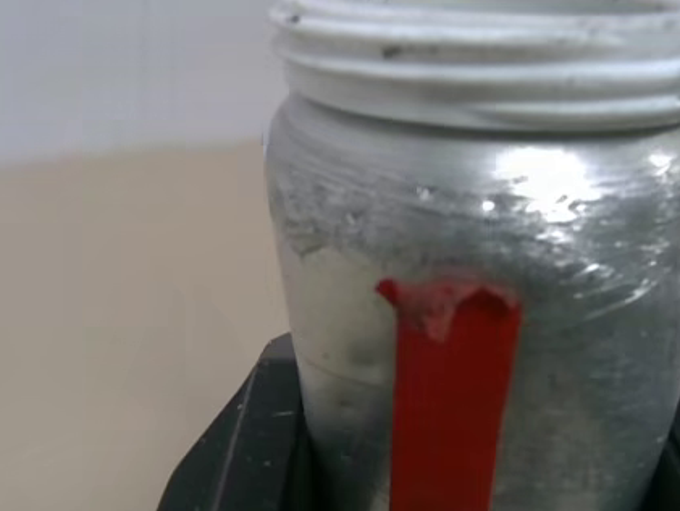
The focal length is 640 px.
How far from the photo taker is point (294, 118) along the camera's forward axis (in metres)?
0.062

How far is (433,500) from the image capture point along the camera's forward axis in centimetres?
5.9

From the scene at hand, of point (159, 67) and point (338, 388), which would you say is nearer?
point (338, 388)

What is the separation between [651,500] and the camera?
0.207ft

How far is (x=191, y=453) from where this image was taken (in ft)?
0.218

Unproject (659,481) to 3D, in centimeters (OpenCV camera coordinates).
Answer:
(3.3, 2.3, 6.2)

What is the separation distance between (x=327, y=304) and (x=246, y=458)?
0.72 inches

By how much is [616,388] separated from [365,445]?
0.024m

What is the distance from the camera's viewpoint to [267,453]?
0.064 m

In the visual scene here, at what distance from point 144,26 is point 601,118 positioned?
1.566 ft

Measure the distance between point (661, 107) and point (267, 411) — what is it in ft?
0.161

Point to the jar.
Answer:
(498, 285)

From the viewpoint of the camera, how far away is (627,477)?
0.059m

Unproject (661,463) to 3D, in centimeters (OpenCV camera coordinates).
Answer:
(3.3, 2.2, 6.2)

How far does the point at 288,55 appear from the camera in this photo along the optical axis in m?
0.060

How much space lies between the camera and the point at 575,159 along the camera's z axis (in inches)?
2.11

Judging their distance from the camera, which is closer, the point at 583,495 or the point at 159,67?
the point at 583,495
